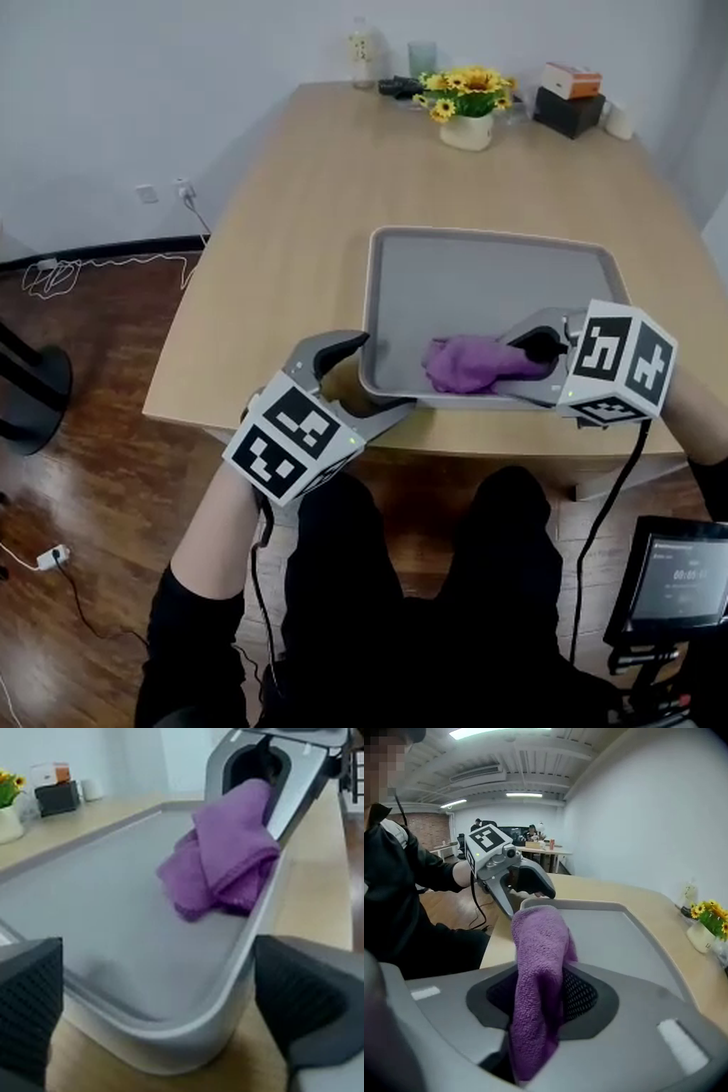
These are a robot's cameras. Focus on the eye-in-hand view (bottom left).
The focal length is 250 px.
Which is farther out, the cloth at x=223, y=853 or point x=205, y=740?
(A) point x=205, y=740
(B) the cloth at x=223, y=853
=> A
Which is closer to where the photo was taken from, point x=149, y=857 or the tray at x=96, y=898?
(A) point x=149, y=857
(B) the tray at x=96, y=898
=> B
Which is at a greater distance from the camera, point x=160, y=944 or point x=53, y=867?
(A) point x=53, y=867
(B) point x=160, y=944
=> A
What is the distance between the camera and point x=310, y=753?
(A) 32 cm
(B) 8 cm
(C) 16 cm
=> C
